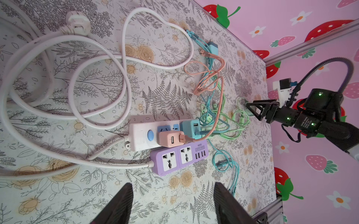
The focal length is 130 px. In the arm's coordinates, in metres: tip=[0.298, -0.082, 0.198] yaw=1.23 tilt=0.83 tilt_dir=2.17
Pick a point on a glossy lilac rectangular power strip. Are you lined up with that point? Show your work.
Glossy lilac rectangular power strip: at (179, 157)
Where the gripper would land if lowered vertically: (120, 160)
Offset right in the image ≈ 0.122 m
Offset up in the image ≈ 0.001 m
Image right, in the arm's axes = (cos(yaw), sin(yaw)) = (cos(1.23), sin(1.23)) = (0.334, 0.942)
Image up, in the arm's axes = (-sin(yaw), cos(yaw)) = (-0.942, 0.334)
Move = offset right × image right + offset up × image up = 0.122 × (0.334, 0.942) + 0.001 × (-0.942, 0.334) = (0.040, 0.115) m
Goal = tip + move = (0.298, -0.082) + (0.040, 0.115) = (0.338, 0.033) m
Length of the move = √(0.040² + 0.115²) = 0.122 m
Lined up (within 0.02 m)? 0.122 ≥ 0.02, so no
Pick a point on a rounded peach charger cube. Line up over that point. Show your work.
Rounded peach charger cube: at (170, 138)
Where the gripper would land if lowered vertically: (120, 160)
Offset right in the image ≈ 0.070 m
Offset up in the image ≈ 0.039 m
Image right, in the arm's axes = (cos(yaw), sin(yaw)) = (cos(1.23), sin(1.23)) = (0.334, 0.942)
Image up, in the arm's axes = (-sin(yaw), cos(yaw)) = (-0.942, 0.334)
Move = offset right × image right + offset up × image up = 0.070 × (0.334, 0.942) + 0.039 × (-0.942, 0.334) = (-0.013, 0.079) m
Goal = tip + move = (0.298, -0.082) + (-0.013, 0.079) = (0.285, -0.003) m
Length of the move = √((-0.013)² + 0.079²) = 0.080 m
Lined up already (within 0.02 m)? 0.080 ≥ 0.02, so no
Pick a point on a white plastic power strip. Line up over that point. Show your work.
White plastic power strip: at (141, 136)
Where the gripper would land if lowered vertically: (120, 160)
Offset right in the image ≈ 0.030 m
Offset up in the image ≈ 0.045 m
Image right, in the arm's axes = (cos(yaw), sin(yaw)) = (cos(1.23), sin(1.23)) = (0.334, 0.942)
Image up, in the arm's axes = (-sin(yaw), cos(yaw)) = (-0.942, 0.334)
Move = offset right × image right + offset up × image up = 0.030 × (0.334, 0.942) + 0.045 × (-0.942, 0.334) = (-0.032, 0.043) m
Goal = tip + move = (0.298, -0.082) + (-0.032, 0.043) = (0.266, -0.039) m
Length of the move = √((-0.032)² + 0.043²) = 0.054 m
Lined up already (within 0.02 m)? 0.054 ≥ 0.02, so no
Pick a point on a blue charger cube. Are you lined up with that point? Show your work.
Blue charger cube: at (191, 127)
Where the gripper would land if lowered vertically: (120, 160)
Offset right in the image ≈ 0.122 m
Offset up in the image ≈ 0.061 m
Image right, in the arm's axes = (cos(yaw), sin(yaw)) = (cos(1.23), sin(1.23)) = (0.334, 0.942)
Image up, in the arm's axes = (-sin(yaw), cos(yaw)) = (-0.942, 0.334)
Move = offset right × image right + offset up × image up = 0.122 × (0.334, 0.942) + 0.061 × (-0.942, 0.334) = (-0.017, 0.135) m
Goal = tip + move = (0.298, -0.082) + (-0.017, 0.135) = (0.281, 0.053) m
Length of the move = √((-0.017)² + 0.135²) = 0.136 m
Lined up (within 0.02 m)? 0.136 ≥ 0.02, so no
